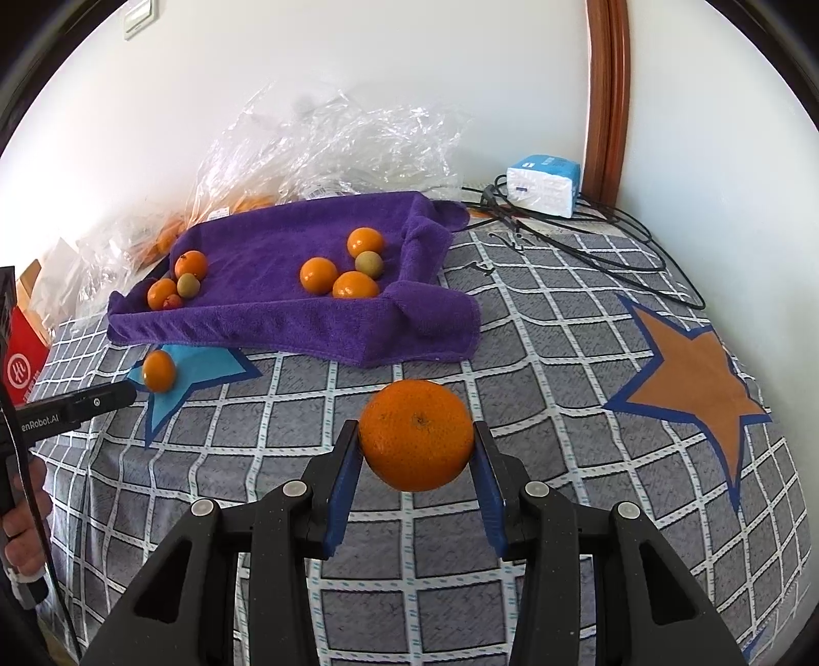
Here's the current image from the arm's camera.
In terms of distance to the camera, which is greater: the purple towel or the orange at pixel (416, 438)?
the purple towel
Does the orange at pixel (416, 438) measure wider than 60 millimeters across?
no
Give the depth of the small yellow fruit at pixel (368, 262) relative to the camera. [mm] No need to be exact.
252 millimeters
